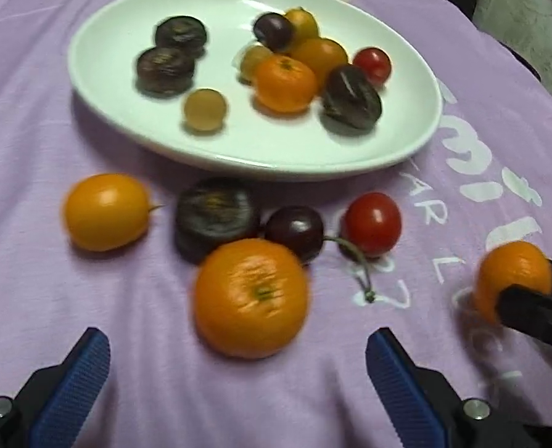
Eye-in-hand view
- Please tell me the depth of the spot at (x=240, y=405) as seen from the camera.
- 13.2 centimetres
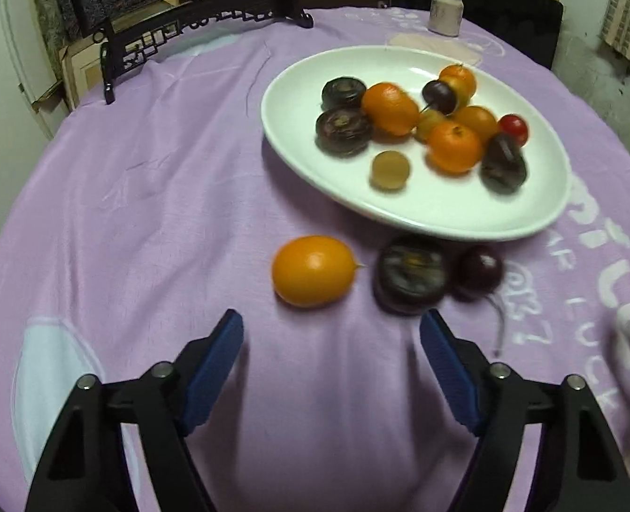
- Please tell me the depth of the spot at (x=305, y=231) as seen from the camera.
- 16.9 centimetres
